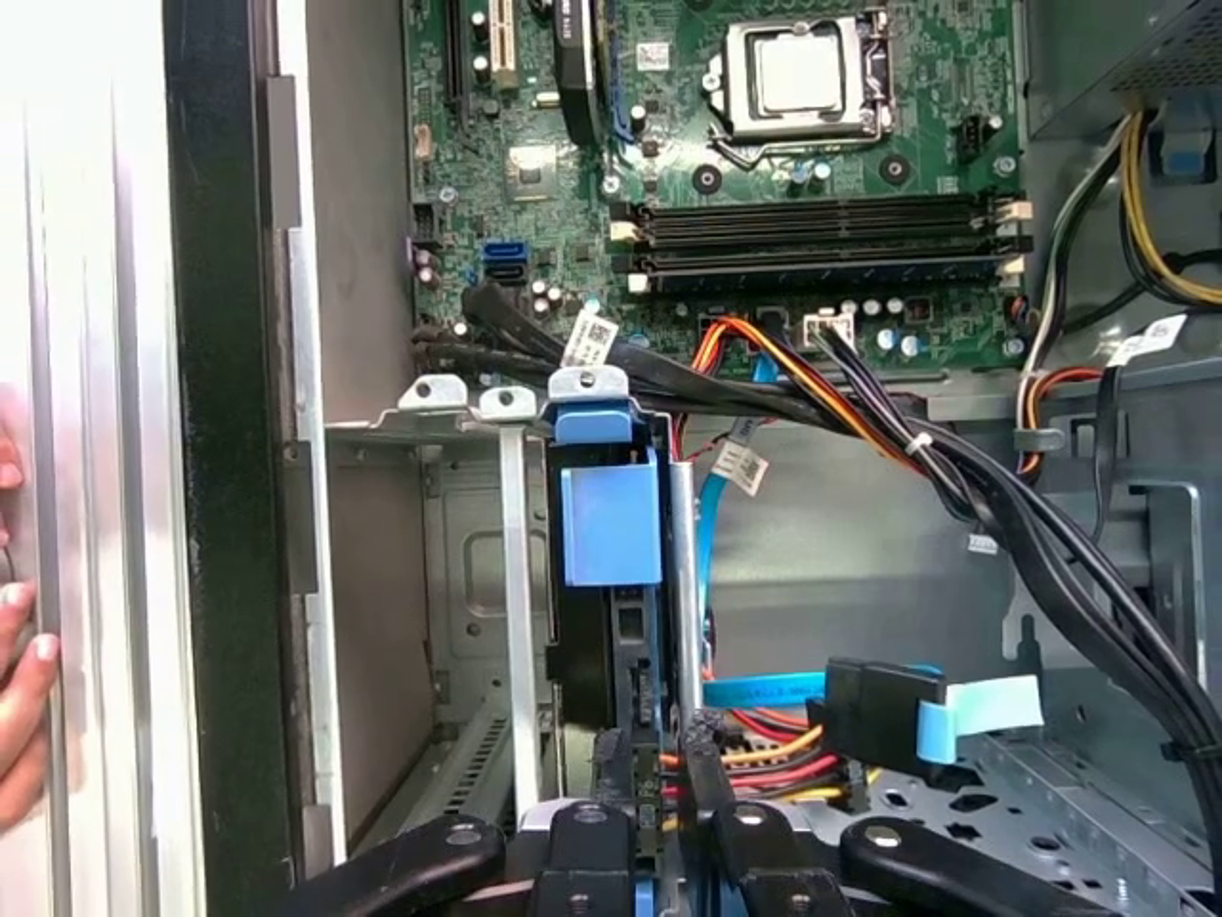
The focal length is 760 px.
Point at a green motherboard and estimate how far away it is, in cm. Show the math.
Position in the image: (499, 170)
Edges: (411, 185), (1020, 185)
Span in pixels = 1020 - 411 = 609 px
Actual span ≈ 24.5 cm
Depth = focal length × actual span / span in pixels = 760 × 24.5 / 609 = 30.6 cm
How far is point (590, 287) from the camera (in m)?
0.304
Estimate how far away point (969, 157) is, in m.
0.294
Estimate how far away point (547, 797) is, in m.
0.171
